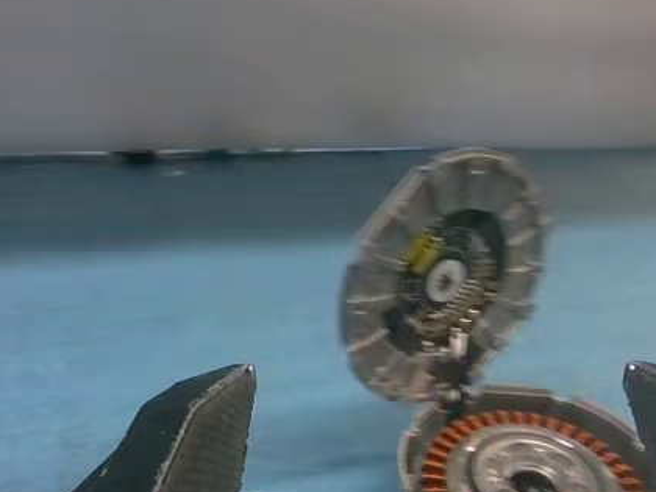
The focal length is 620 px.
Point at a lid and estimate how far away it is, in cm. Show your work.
Position in the image: (442, 275)
Edges: (361, 378), (525, 170)
Span in the image = sqrt((525 - 361)^2 + (378 - 170)^2) = 265 px
Actual span: about 9.4 cm
Distance = focal length * actual span / span in the image = 620 * 9.4 / 265 = 22.0 cm
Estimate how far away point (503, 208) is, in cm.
22.2
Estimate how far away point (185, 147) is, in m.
0.546
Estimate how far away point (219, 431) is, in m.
0.089
